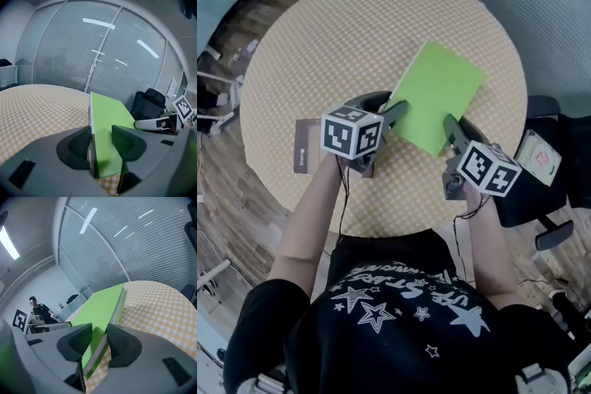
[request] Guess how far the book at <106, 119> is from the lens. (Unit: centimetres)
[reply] 12.2 cm
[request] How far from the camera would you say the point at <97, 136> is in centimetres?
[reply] 9.4 cm
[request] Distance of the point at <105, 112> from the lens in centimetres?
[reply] 13.6 cm
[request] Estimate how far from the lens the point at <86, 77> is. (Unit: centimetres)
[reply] 74.9 cm
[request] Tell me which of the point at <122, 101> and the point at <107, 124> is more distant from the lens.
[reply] the point at <122, 101>
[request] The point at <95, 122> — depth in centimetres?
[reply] 11.0 cm
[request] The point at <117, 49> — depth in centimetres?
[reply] 61.3 cm
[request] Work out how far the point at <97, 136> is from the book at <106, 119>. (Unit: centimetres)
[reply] 4.1 cm
